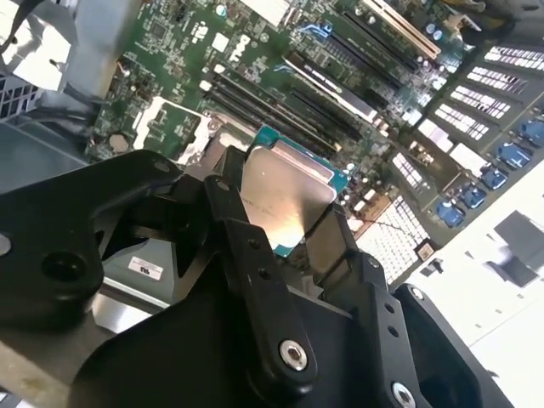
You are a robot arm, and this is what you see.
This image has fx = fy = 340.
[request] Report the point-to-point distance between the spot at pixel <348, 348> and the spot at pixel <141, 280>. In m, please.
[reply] Around 0.263 metres.
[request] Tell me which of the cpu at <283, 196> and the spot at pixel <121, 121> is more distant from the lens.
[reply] The spot at pixel <121, 121>.
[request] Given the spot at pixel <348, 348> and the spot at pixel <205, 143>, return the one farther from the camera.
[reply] The spot at pixel <205, 143>.
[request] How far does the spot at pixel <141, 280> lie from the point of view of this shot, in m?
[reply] Around 0.302 metres.
